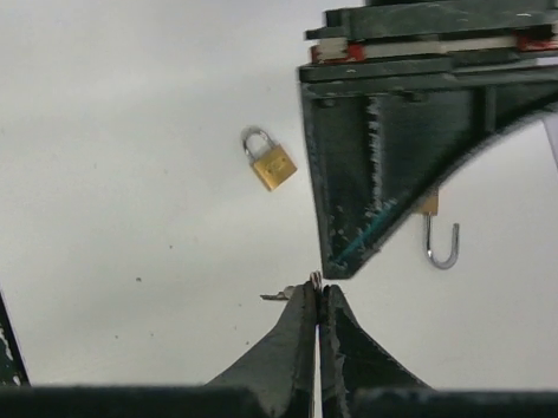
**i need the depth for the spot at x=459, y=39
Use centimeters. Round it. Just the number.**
17

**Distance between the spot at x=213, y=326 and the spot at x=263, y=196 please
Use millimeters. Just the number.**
130

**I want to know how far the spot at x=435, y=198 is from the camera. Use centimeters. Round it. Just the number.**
58

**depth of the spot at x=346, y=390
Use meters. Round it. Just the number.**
0.07

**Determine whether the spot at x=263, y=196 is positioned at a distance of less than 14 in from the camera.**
no

